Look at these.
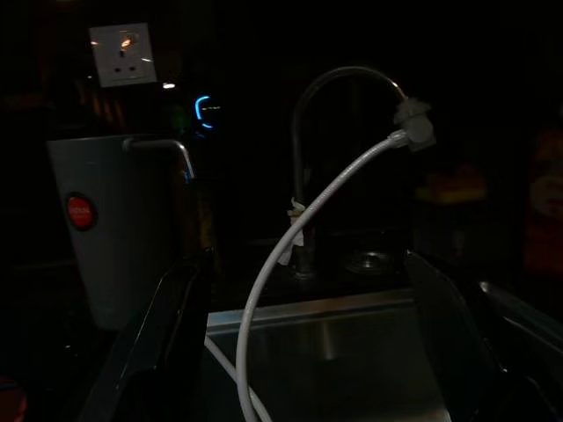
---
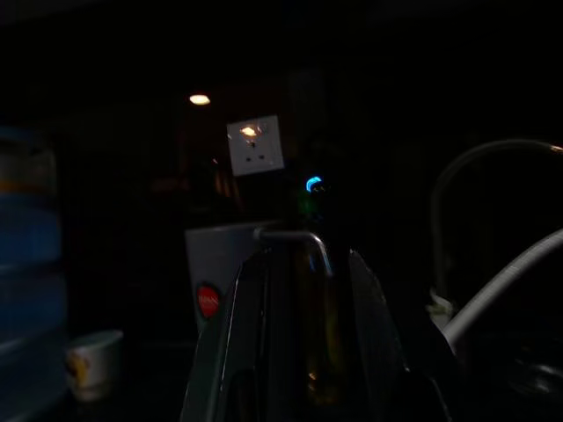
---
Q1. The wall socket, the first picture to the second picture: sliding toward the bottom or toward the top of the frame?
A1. Toward the bottom.

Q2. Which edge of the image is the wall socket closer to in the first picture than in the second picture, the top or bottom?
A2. Top.

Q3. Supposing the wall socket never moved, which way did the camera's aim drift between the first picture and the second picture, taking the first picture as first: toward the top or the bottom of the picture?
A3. The top.

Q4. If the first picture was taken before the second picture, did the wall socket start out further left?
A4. Yes.

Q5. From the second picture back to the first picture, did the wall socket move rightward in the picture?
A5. No.

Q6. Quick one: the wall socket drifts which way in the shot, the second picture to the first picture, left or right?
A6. Left.

